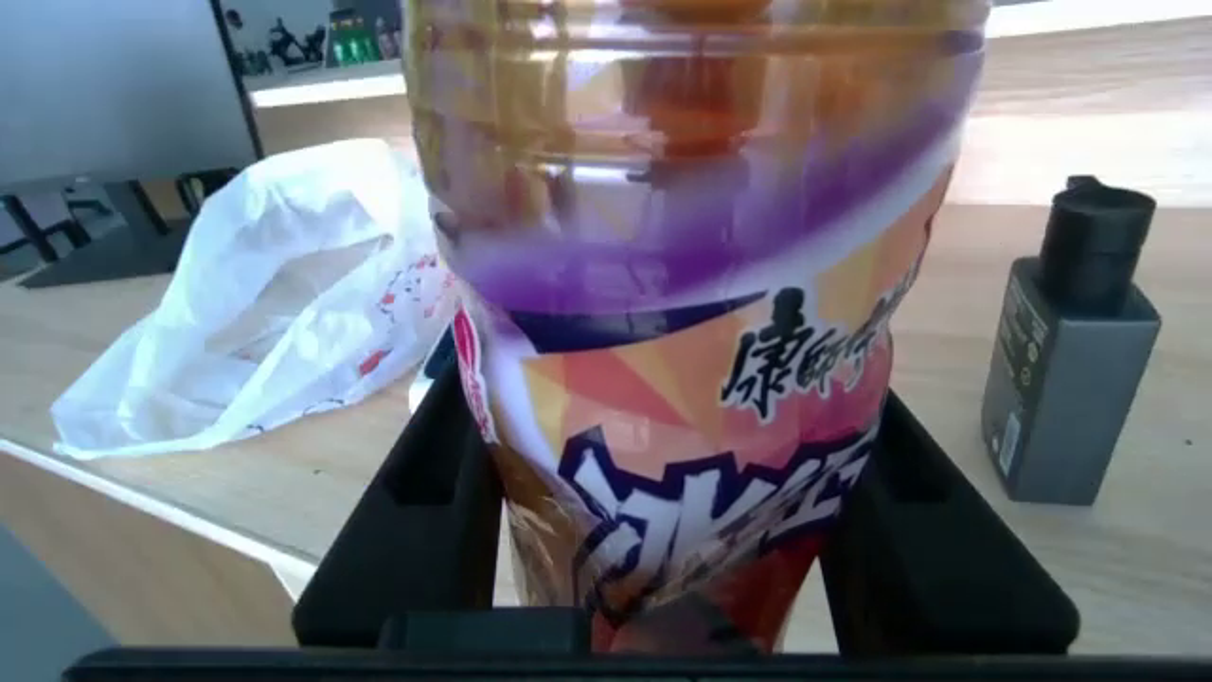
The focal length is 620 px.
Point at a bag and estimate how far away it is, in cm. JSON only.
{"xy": [266, 324], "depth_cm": 59.1}
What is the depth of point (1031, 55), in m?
0.479
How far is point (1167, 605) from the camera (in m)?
0.241
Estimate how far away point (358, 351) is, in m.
0.441
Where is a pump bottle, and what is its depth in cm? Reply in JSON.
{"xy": [1070, 360], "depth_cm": 24.9}
